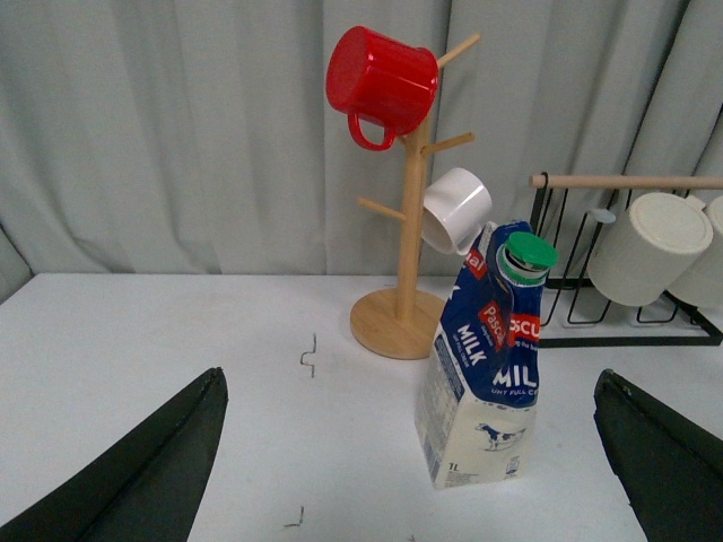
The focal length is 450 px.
[request] Compute the depth of the small white mug seen at <663, 232> in camera coordinates. Answer in a sentence.
[reply] Its depth is about 0.417 m.
[request] What's the minimum gripper opening that fits around the cup seen at <382, 81>? Tell me briefly.
[reply] 0.091 m, roughly.
[request] Teleop here, how wide is the small white mug seen at <663, 232> so I can set the jaws? Tell me briefly.
[reply] Probably around 0.077 m.
